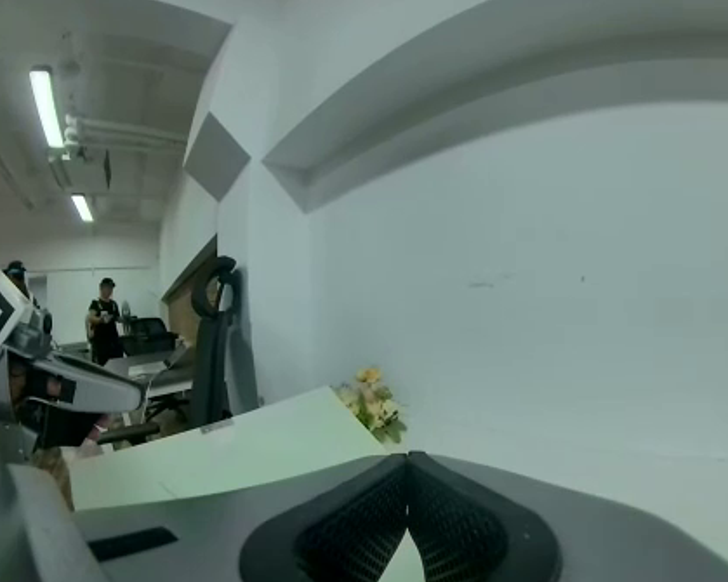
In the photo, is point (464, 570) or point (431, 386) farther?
point (431, 386)

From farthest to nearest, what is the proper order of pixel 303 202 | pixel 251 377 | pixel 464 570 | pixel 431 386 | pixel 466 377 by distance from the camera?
pixel 303 202 → pixel 251 377 → pixel 431 386 → pixel 466 377 → pixel 464 570

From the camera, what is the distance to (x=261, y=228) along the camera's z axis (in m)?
0.78

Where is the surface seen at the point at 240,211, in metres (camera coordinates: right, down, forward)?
(-0.391, -0.256, 0.812)

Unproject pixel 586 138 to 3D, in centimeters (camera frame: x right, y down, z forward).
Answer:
(33.8, -26.1, 30.7)

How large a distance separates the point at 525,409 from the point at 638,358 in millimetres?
204

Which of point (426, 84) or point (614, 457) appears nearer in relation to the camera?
point (614, 457)

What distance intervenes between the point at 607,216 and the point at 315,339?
0.80 meters

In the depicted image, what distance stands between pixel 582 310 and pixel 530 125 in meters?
0.33

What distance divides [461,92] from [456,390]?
61.8cm

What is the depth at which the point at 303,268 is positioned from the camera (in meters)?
0.85

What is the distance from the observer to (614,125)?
0.27 m

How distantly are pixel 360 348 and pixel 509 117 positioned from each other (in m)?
0.61

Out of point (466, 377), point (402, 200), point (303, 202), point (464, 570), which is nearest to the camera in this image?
point (464, 570)

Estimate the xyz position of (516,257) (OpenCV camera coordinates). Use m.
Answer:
(0.253, -0.062, 0.397)

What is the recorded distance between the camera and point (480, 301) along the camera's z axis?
0.45 meters

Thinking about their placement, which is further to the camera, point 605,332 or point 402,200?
point 402,200

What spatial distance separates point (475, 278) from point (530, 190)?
0.18 meters

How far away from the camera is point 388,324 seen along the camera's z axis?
60.9 cm

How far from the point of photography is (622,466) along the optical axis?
21.2cm

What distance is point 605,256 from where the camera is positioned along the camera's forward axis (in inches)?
11.55

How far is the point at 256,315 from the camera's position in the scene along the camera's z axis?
2.444 ft

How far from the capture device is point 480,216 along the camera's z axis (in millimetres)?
447
